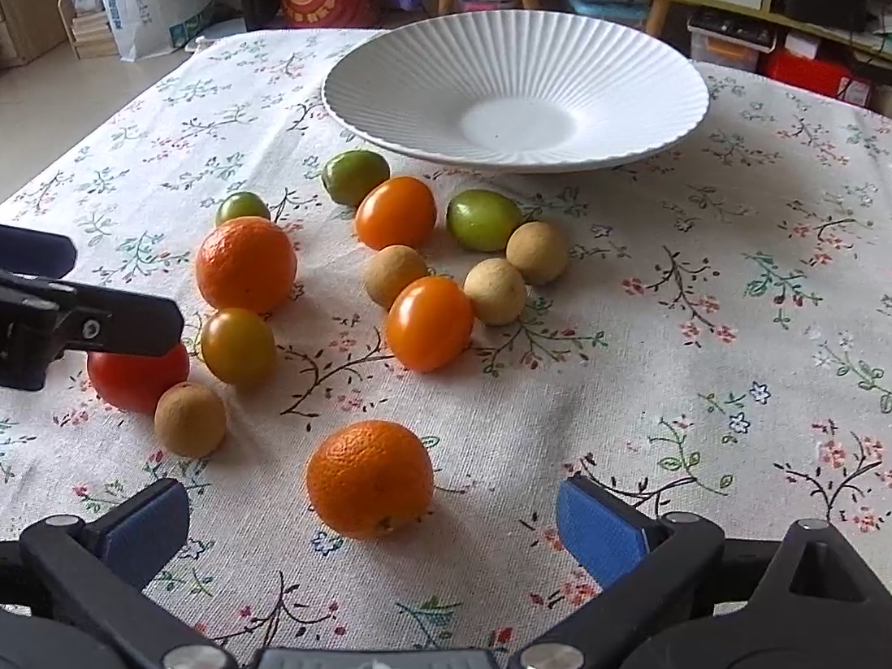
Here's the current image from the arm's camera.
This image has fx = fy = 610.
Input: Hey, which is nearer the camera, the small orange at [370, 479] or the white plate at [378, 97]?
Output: the small orange
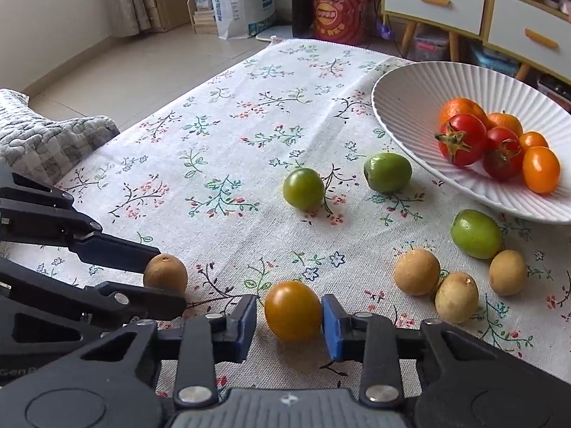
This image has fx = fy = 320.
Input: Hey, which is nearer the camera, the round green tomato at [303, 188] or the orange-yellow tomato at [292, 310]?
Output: the orange-yellow tomato
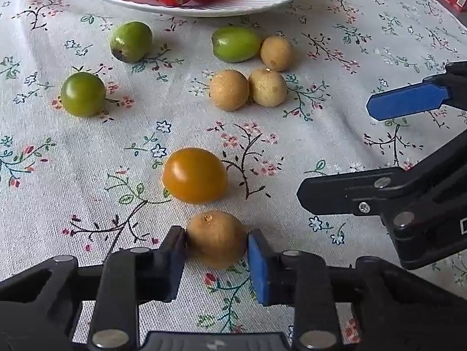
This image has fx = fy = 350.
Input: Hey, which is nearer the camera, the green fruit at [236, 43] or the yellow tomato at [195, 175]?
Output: the yellow tomato
